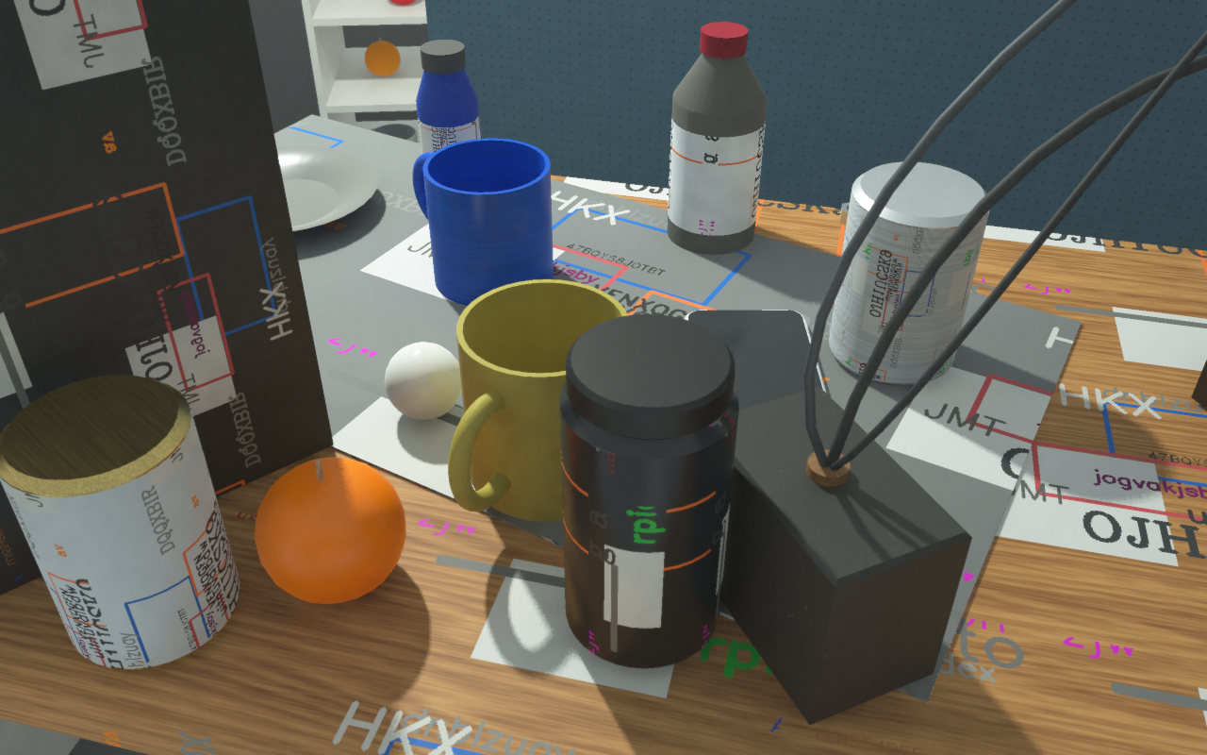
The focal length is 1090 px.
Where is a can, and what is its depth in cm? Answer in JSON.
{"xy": [122, 519], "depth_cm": 42.0}
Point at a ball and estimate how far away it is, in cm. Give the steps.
Location: (423, 380)
Edges: (423, 343), (423, 419)
Span in pixels = 419 − 343 = 76 px
Actual span ≈ 4.1 cm
Depth = focal length × actual span ÷ span in pixels = 1090 × 4.1 ÷ 76 = 58.8 cm
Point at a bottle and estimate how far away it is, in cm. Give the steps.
Location: (717, 146)
Edges: (712, 254), (723, 21)
Span in pixels = √((723 − 712)² + (254 − 21)²) = 233 px
Actual span ≈ 15.3 cm
Depth = focal length × actual span ÷ span in pixels = 1090 × 15.3 ÷ 233 = 71.6 cm
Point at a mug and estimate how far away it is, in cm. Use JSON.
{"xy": [516, 398], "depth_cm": 49.9}
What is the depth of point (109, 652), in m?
0.460
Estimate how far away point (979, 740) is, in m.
0.444
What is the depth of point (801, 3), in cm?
101.9
